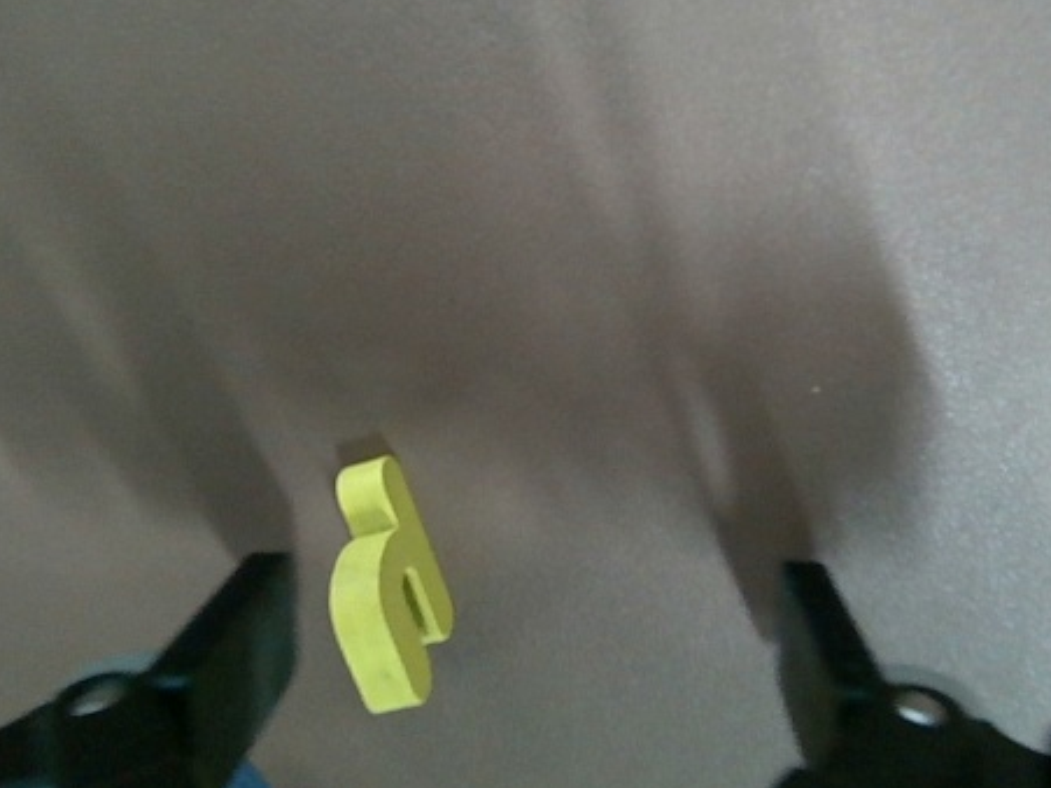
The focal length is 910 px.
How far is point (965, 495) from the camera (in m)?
0.140
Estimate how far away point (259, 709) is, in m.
0.139
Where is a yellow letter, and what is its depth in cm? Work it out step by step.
Location: (388, 593)
Edge pixels: (343, 468), (421, 703)
Size in the image = √((421 - 343)² + (703 - 468)²) = 248 px
Actual size ≈ 3.8 cm
Depth = focal length × actual size / size in the image = 910 × 3.8 / 248 = 13.9 cm
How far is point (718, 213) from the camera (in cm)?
13.1
